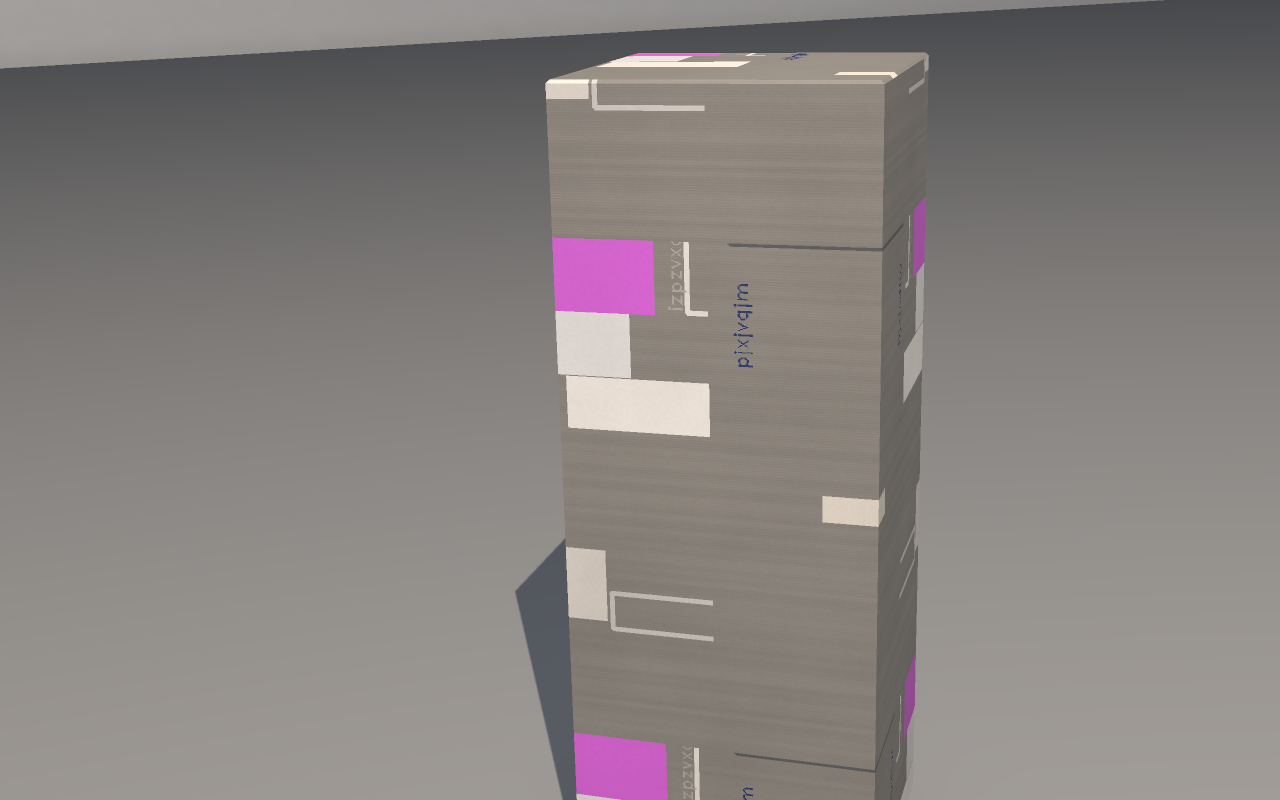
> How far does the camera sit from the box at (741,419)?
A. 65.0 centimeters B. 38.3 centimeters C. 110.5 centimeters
B.
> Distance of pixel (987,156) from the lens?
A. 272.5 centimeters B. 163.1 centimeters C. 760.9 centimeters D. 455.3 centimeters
B.
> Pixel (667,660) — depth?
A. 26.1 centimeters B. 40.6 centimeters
B.
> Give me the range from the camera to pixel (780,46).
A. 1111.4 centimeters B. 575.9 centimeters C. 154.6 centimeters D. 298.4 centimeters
D.
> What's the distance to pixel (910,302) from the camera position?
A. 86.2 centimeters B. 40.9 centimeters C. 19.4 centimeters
B.
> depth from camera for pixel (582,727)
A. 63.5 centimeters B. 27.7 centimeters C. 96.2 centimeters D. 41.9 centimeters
D.
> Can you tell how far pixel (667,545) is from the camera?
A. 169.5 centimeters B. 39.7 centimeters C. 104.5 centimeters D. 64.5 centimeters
B.
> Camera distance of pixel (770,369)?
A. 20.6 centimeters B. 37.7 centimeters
B.
